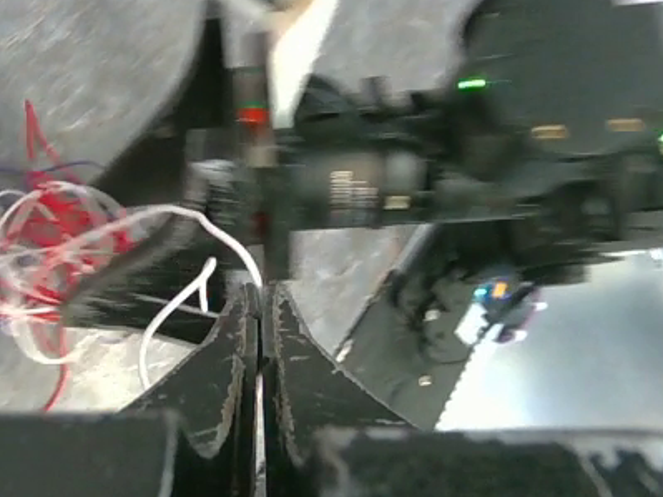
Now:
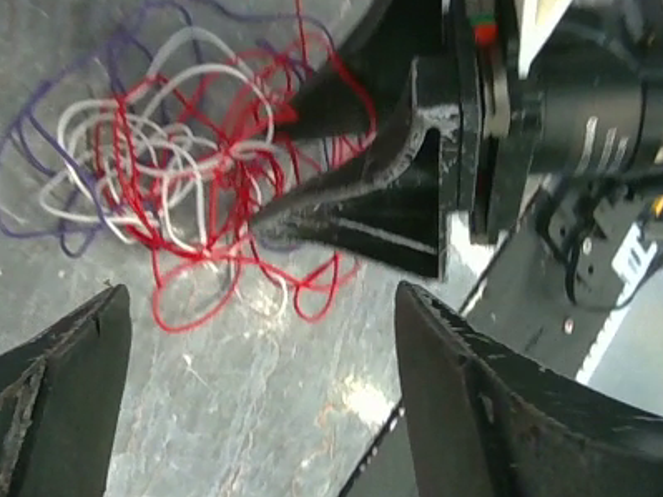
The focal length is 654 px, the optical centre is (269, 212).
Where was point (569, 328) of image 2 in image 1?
[425, 383]
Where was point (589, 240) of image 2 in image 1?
[434, 311]
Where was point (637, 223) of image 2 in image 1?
[480, 302]
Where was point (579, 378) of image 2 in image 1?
[439, 428]
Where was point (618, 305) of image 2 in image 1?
[469, 366]
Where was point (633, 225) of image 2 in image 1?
[475, 303]
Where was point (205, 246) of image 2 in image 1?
hidden
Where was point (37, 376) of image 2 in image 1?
on the gripper
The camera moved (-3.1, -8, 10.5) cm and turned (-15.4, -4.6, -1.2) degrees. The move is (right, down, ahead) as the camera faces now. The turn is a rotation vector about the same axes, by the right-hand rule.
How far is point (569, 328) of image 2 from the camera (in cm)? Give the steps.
In image 1: (425, 383)
Lens distortion: small
With the camera's turn undone = (425, 383) rotated by (15.4, 4.6, 1.2) degrees = (474, 209)
Shift in y = 209 - 328 = -119 px
Pixels from centre = 209 - 212 = -3 px
Depth = (focal length * move down - pixels from centre * move ahead) / shift = (654 * (-8) - (-3) * 10.5) / (-119) = (-5232 - (-31.5)) / (-119) = -5200.5 / (-119) = 43.7 cm
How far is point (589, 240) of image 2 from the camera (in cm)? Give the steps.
In image 1: (434, 311)
Lens distortion: small
With the camera's turn undone = (434, 311) rotated by (15.4, 4.6, 1.2) degrees = (490, 138)
Shift in y = 138 - 240 = -102 px
Pixels from centre = 138 - 212 = -74 px
Depth = (focal length * move down - pixels from centre * move ahead) / shift = (654 * (-8) - (-74) * 10.5) / (-102) = (-5232 - (-777)) / (-102) = -4455 / (-102) = 43.7 cm
